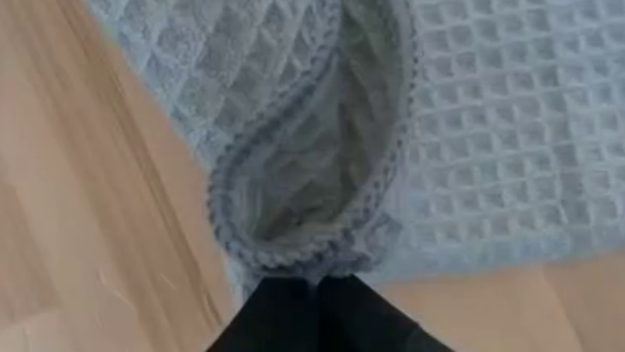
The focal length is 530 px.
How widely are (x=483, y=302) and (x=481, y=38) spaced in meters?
0.075

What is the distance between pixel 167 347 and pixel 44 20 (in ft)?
0.360

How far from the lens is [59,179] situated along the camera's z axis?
0.161 metres

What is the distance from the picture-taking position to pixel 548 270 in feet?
0.512

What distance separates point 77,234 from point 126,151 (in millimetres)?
31

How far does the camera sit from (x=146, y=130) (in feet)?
0.524

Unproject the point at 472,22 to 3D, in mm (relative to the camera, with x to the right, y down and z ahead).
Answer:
(43, -42, 150)

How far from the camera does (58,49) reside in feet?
0.524

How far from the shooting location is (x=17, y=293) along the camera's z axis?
6.44 inches

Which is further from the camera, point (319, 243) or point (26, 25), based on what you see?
point (26, 25)

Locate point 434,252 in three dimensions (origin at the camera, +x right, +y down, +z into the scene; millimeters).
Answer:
(34, 22, 154)

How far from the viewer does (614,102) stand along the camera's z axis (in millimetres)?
150

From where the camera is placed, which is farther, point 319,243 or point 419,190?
point 419,190

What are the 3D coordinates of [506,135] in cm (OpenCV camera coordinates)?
(5.2, -1.1, 15.0)

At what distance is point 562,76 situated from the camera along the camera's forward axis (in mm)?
149

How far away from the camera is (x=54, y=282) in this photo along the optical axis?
6.41 inches

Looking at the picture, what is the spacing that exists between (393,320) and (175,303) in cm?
10.5

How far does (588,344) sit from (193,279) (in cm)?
11.7

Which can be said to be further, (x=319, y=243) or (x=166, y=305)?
(x=166, y=305)

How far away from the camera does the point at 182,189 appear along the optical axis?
0.160 meters
